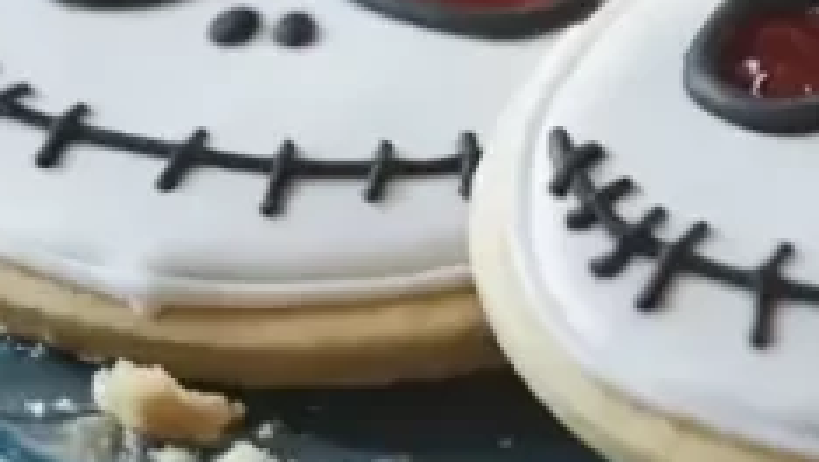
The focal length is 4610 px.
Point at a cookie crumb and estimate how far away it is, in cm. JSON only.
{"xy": [162, 404], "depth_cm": 32.7}
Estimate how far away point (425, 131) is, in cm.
34.6
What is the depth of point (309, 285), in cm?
33.5
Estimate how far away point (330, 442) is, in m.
0.333
